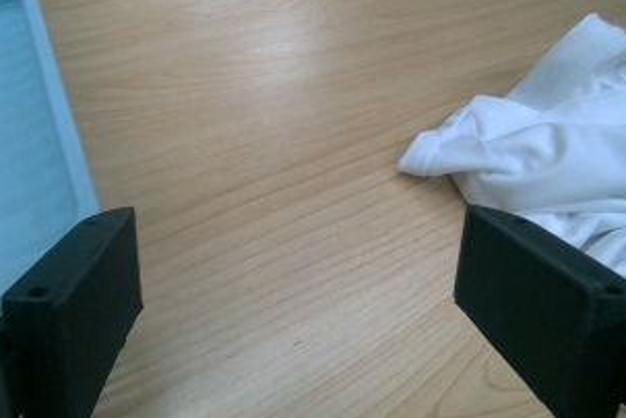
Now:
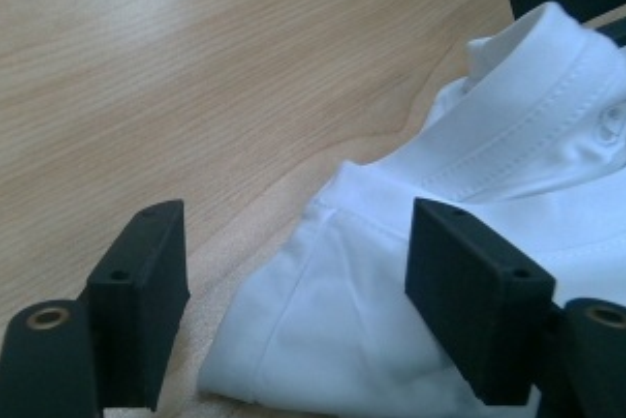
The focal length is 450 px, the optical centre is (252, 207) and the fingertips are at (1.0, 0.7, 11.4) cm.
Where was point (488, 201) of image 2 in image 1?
[550, 106]
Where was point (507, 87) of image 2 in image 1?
[561, 51]
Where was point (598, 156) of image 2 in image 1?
[612, 87]
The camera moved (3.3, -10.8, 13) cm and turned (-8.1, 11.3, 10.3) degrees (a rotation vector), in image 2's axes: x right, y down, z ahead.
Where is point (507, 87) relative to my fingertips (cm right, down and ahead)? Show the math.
In image 1: (561, 51)
Lens distortion: small
With the camera's turn undone = (561, 51) rotated by (8.1, -11.3, -10.3) degrees = (424, -48)
Shift in y = -48 - 87 = -135 px
Pixels from centre = -48 - 207 = -255 px
Depth = (focal length · move down - pixels from centre · move ahead) / shift = (450 · (-10.8) - (-255) · 13) / (-135) = (-4860 - (-3315)) / (-135) = -1545 / (-135) = 11.4 cm
Right of the camera = (x - centre x) · depth / focal length = (507 - 252) · 11.4 / 450 = 6.5 cm
Down from the camera = (y - centre y) · depth / focal length = (87 - 207) · 11.4 / 450 = -3.0 cm
From the fingertips = (right, down, depth) - fingertips = (6.5, -3.0, 11.4) - (1.0, 0.7, 11.4) = (5.5, -3.7, 0.0) cm
Between the fingers? no
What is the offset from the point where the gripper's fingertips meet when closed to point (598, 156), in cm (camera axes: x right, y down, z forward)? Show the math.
In image 1: (612, 87)
Lens distortion: small
With the camera's turn undone = (612, 87) rotated by (8.1, -11.3, -10.3) degrees = (470, -17)
Shift in y = -17 - 156 = -173 px
Pixels from centre = -17 - 207 = -224 px
Depth = (focal length · move down - pixels from centre · move ahead) / shift = (450 · (-10.8) - (-224) · 13) / (-173) = (-4860 - (-2912)) / (-173) = -1948 / (-173) = 11.3 cm
Right of the camera = (x - centre x) · depth / focal length = (598 - 252) · 11.3 / 450 = 8.7 cm
Down from the camera = (y - centre y) · depth / focal length = (156 - 207) · 11.3 / 450 = -1.3 cm
From the fingertips = (right, down, depth) - fingertips = (8.7, -1.3, 11.3) - (1.0, 0.7, 11.4) = (7.7, -2.0, -0.1) cm
Between the fingers? no
